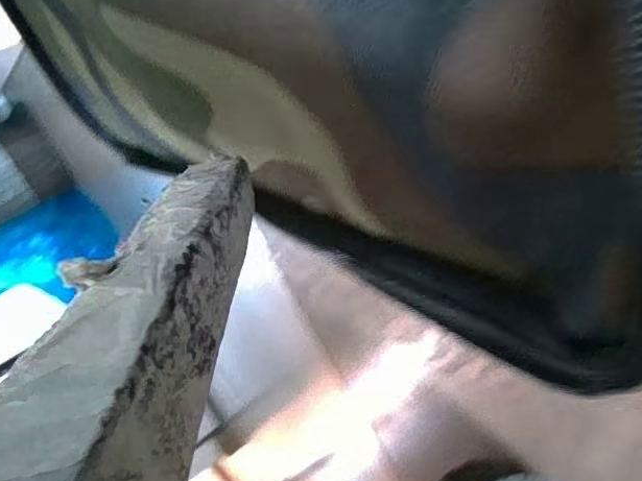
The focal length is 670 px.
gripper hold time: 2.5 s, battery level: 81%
quick q: the point at column 530, row 352 under 10 cm from the cam?

no

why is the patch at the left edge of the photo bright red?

it's not red, the bright patch at the left edge is blue.

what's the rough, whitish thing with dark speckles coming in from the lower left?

it looks like a finger of the gripper, covered in worn, wrinkled pale material.

What's the straight distance from the point at column 542, row 428 over to the point at column 401, row 104?

I get 45.3 cm.

How far back from the lens is the point at column 408, row 384?

Approximately 70.7 cm.

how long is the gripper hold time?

2.5 seconds

Tell me the distance between the camera and the point at column 575, row 261.

Approximately 13.0 cm.

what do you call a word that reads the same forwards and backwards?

it's called a palindrome.

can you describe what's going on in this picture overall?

it's a blurry, tilted close-up with a worn, pale gripper finger reaching in from the lower left. a camouflage-patterned item with a dark edge fills much of the top and right, and behind it are pale surfaces, a bright glare and a patch of vivid blue.

